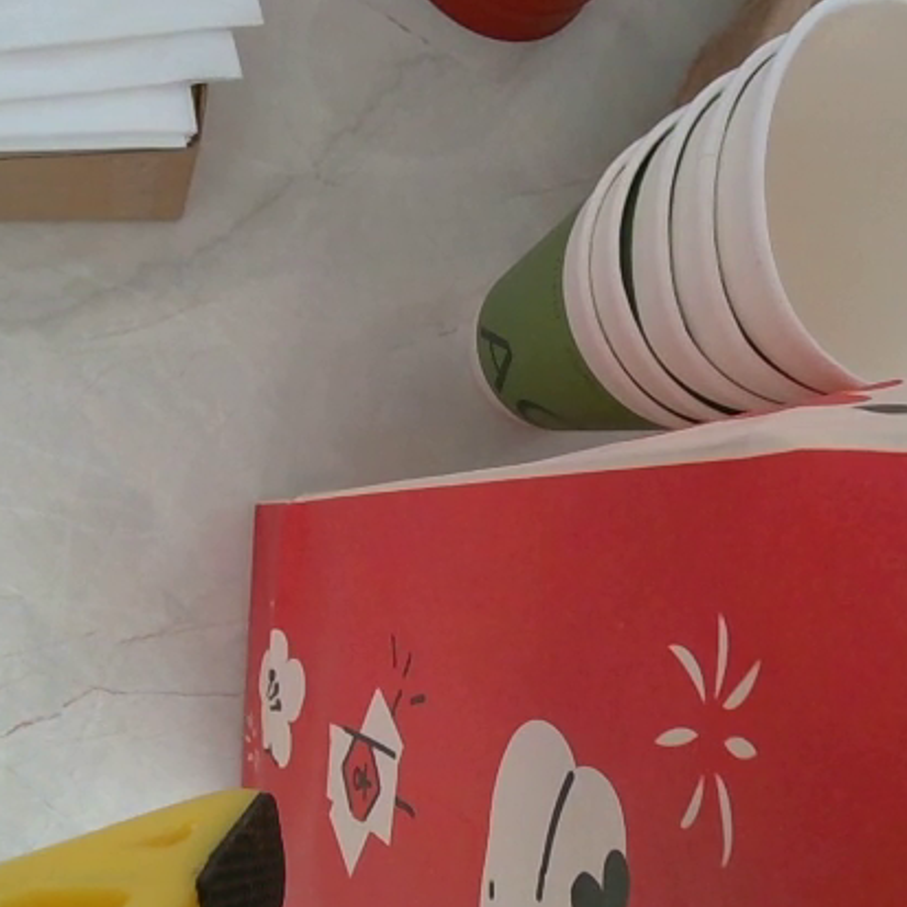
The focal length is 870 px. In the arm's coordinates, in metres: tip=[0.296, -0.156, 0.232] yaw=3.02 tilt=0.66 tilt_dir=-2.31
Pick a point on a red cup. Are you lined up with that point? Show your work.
Red cup: at (506, 9)
Where the gripper would land if lowered straight down: (216, 654)
Gap right in the picture ≈ 0.096 m
Gap up in the picture ≈ 0.233 m
Picture right, in the arm's axes = (cos(yaw), sin(yaw)) = (cos(3.02), sin(3.02)) = (-0.993, 0.121)
Picture up, in the arm's axes = (-sin(yaw), cos(yaw)) = (-0.121, -0.993)
Move = gap right × picture right + gap up × picture up = 0.096 × (-0.993, 0.121) + 0.233 × (-0.121, -0.993) = (-0.124, -0.220) m
Goal = tip + move = (0.296, -0.156) + (-0.124, -0.220) = (0.172, -0.376) m
Distance to move = √((-0.124)² + (-0.220)²) = 0.253 m
Lined up (within 0.02 m)? 0.253 ≥ 0.02, so no
